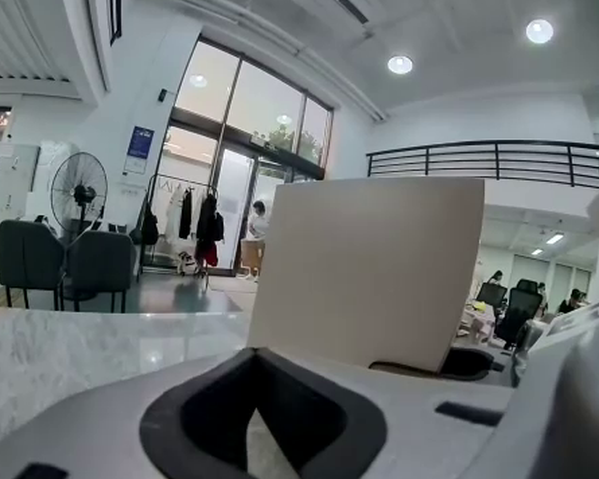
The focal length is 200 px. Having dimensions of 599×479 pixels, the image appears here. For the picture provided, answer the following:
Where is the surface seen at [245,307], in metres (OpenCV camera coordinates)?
(-0.673, 0.885, 2.470)

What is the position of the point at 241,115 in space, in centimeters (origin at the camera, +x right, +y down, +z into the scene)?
(-99.6, -238.2, 341.4)

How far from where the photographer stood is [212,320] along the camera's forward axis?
45.4cm

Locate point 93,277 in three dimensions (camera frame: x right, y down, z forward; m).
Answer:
(-1.188, 0.222, 0.796)

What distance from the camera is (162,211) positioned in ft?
8.52

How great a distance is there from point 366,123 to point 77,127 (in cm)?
650.4

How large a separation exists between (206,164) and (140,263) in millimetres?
1958

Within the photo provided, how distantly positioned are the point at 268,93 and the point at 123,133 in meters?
2.98

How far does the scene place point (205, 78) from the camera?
284.7 centimetres

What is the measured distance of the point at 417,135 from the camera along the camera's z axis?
4.72 metres

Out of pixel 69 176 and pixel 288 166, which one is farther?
pixel 288 166

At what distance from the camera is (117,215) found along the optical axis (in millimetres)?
2062

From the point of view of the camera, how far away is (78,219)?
1.51 metres

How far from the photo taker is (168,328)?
0.36 meters

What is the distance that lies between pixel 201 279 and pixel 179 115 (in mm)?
2775

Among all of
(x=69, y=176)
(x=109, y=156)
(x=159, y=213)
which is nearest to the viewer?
(x=69, y=176)

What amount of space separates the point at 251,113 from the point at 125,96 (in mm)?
2257

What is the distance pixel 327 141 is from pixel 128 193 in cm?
449.2

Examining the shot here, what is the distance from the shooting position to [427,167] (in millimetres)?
4454

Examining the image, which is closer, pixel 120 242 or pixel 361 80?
pixel 120 242

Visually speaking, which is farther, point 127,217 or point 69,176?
point 127,217

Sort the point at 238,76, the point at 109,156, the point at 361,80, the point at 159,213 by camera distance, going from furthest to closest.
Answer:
the point at 361,80, the point at 238,76, the point at 159,213, the point at 109,156

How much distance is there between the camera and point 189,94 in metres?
2.71
